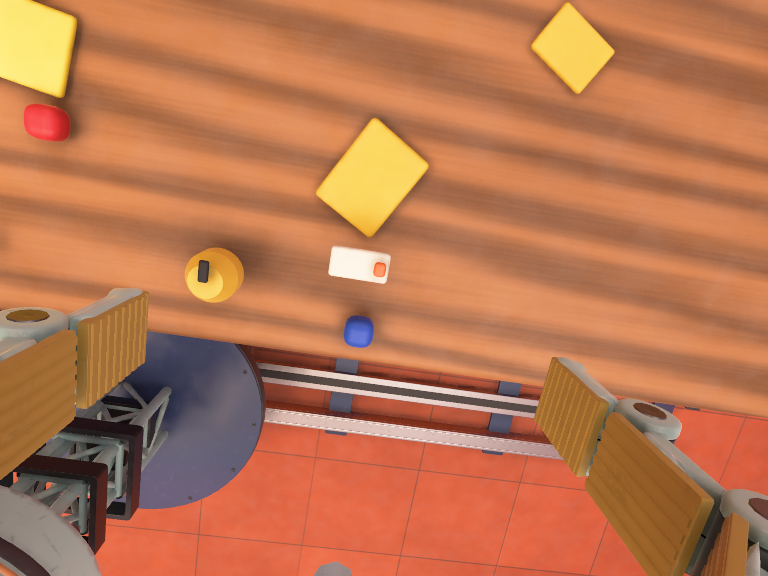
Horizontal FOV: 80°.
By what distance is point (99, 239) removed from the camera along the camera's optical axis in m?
0.412

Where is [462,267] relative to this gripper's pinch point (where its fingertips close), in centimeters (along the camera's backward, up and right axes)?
(-23.1, 5.1, 8.9)

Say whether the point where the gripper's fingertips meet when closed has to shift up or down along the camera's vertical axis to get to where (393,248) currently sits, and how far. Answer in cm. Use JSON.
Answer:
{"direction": "up", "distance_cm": 6.8}

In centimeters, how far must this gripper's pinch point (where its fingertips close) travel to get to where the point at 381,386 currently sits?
102.2

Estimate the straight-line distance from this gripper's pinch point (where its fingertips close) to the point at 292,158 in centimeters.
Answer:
25.6

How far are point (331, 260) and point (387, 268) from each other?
0.047 m

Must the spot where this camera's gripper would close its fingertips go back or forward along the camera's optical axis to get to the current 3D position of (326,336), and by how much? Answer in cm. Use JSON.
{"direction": "forward", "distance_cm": 24.3}

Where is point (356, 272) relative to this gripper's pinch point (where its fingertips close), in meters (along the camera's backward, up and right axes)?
(-0.179, 0.044, -0.009)

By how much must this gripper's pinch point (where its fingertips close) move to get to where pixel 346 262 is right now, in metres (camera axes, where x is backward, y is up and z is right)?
(-0.176, 0.052, -0.017)

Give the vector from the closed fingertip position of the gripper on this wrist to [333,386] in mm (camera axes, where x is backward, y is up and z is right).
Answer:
(-992, -228, -119)

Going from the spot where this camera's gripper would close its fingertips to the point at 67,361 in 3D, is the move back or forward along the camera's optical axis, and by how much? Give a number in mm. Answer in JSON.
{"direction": "back", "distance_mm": 62}

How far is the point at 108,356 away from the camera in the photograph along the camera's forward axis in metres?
0.165

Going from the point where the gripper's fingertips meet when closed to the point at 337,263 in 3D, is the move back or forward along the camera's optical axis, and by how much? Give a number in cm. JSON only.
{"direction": "forward", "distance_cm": 17.6}

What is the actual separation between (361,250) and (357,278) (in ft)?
0.079

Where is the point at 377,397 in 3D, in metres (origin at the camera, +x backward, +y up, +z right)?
(-1.209, -0.291, -0.017)

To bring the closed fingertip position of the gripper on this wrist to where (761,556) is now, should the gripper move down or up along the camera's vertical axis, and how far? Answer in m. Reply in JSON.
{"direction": "down", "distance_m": 0.033}

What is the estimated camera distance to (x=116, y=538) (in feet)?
4.315

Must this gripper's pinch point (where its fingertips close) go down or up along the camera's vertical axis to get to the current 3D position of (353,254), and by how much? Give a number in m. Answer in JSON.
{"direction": "up", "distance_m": 0.059}

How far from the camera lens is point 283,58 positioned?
0.381m

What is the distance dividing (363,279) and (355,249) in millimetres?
26
